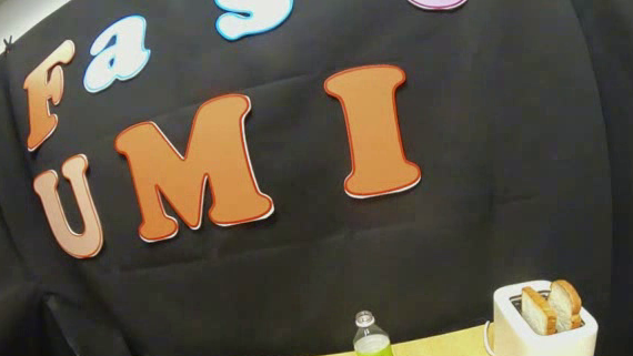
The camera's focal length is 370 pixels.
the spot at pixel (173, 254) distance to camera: 0.807 metres
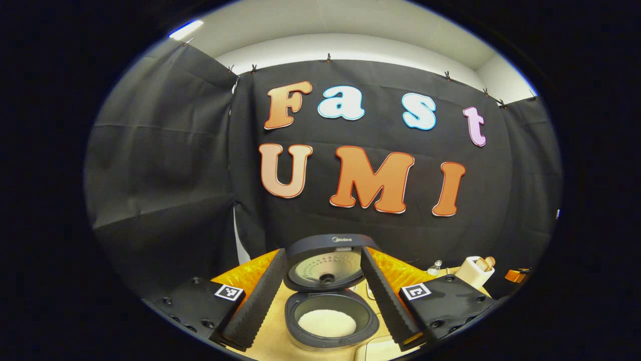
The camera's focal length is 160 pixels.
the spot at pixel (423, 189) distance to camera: 0.652 metres
